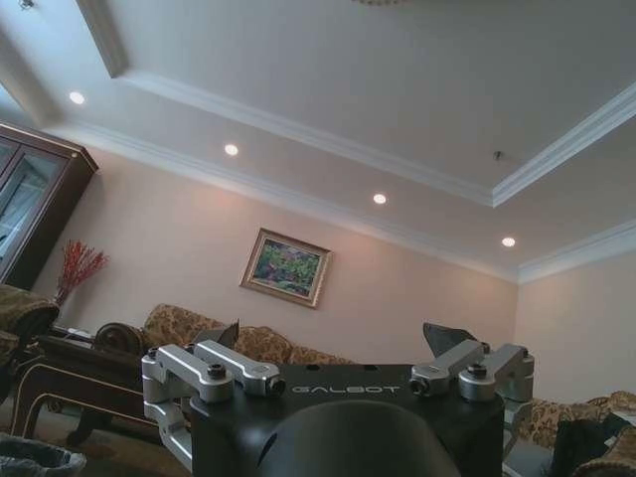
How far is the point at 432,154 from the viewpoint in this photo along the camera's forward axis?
10.602ft

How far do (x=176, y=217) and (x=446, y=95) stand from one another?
2773 mm

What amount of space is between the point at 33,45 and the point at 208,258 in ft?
7.513

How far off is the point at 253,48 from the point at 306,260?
6.844 feet

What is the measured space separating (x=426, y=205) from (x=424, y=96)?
1.315 meters

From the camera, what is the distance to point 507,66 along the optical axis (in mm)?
2295

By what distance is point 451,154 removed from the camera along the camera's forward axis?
3165 mm

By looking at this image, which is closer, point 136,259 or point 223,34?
point 223,34

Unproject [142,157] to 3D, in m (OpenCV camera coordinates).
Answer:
(-1.815, -0.894, 4.113)

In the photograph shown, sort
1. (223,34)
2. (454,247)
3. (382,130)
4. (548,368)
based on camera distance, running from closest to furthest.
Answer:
(223,34)
(382,130)
(548,368)
(454,247)

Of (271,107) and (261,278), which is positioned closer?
(271,107)

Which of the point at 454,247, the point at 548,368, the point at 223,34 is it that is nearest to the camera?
the point at 223,34

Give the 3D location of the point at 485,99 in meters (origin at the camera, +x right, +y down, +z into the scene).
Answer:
(1.145, -0.945, 2.573)

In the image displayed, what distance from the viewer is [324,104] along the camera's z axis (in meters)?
3.042

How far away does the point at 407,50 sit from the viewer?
2.383m

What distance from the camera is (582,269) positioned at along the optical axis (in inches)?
141.57

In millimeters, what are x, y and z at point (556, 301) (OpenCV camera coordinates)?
(2371, 586, 3757)

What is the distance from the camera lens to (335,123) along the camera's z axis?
10.541 feet

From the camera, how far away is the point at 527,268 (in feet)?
14.208

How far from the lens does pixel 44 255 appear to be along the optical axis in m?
3.561

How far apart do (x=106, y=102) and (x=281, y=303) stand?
2.536 metres

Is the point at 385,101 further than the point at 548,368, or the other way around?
the point at 548,368

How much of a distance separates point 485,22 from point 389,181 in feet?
5.392
